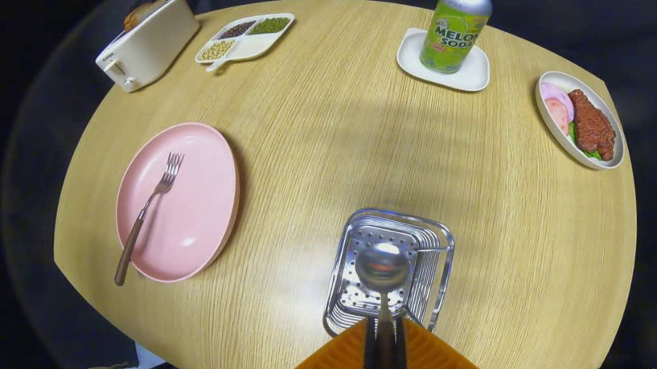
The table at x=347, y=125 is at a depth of 30 centimeters.
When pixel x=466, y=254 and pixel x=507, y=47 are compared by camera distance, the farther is pixel x=507, y=47.
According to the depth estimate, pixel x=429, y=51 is 29 centimeters from the camera.
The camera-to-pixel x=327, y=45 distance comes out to 36 centimeters.
